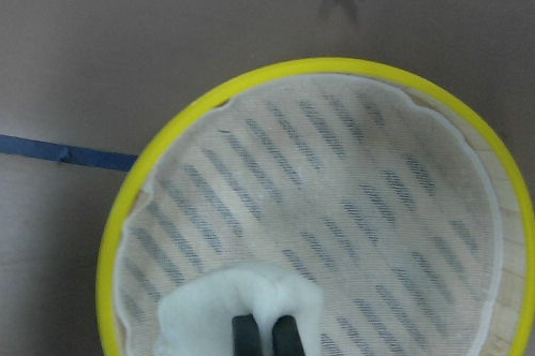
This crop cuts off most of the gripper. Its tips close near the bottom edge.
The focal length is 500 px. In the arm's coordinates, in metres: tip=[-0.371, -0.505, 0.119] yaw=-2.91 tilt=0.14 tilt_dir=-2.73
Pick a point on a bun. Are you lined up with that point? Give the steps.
Bun: pixel (199, 325)
Spot straight below the gripper: (225, 273)
Offset right in the image ≈ -0.019 m
Offset up in the image ≈ 0.003 m
Image right, in the arm's axes = (cos(yaw), sin(yaw)) = (cos(-2.91), sin(-2.91)) = (-0.973, -0.230)
Image up, in the arm's axes = (-sin(yaw), cos(yaw)) = (0.230, -0.973)
Move = offset right × image right + offset up × image up = -0.019 × (-0.973, -0.230) + 0.003 × (0.230, -0.973) = (0.019, 0.001) m
Target = tip + move = (-0.371, -0.505) + (0.019, 0.001) = (-0.352, -0.504) m
Distance to move = √(0.019² + 0.001²) = 0.019 m
Lined up (within 0.02 m)? 0.019 < 0.02, so yes
